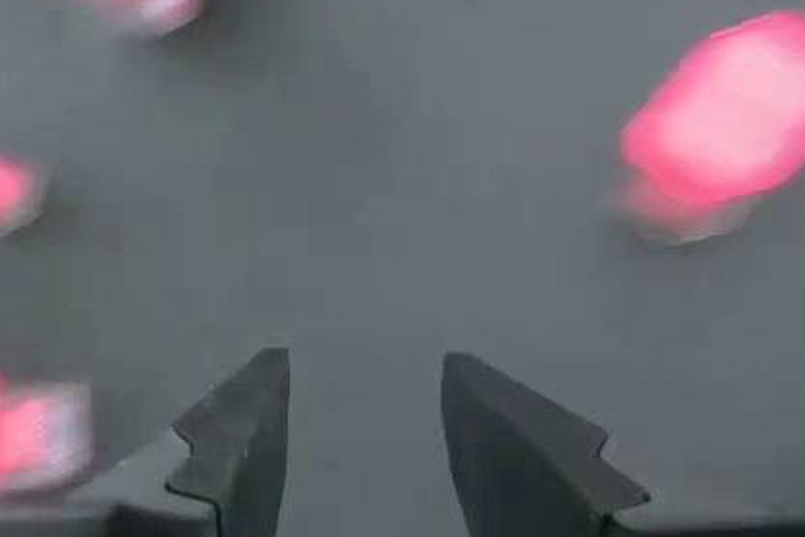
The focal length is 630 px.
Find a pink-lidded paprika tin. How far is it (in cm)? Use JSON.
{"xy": [769, 84], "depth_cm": 23.8}
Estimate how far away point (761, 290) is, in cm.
29.8
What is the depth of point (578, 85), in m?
0.346
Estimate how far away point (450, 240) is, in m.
0.355
